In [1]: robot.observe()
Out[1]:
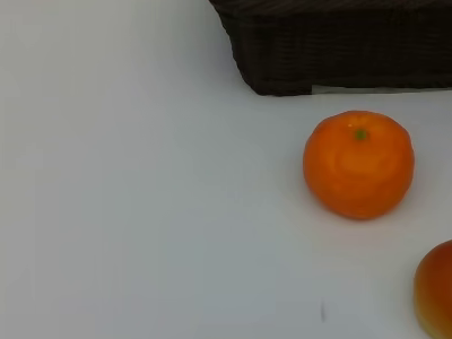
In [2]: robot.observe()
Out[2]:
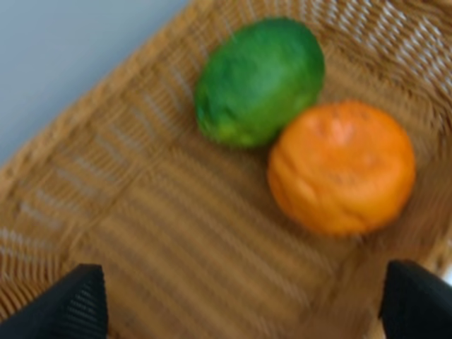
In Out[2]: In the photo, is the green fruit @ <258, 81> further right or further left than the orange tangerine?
left

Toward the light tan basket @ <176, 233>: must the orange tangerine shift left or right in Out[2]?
left

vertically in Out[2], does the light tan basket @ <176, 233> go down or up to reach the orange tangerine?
up

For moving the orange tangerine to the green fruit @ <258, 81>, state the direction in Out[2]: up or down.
up

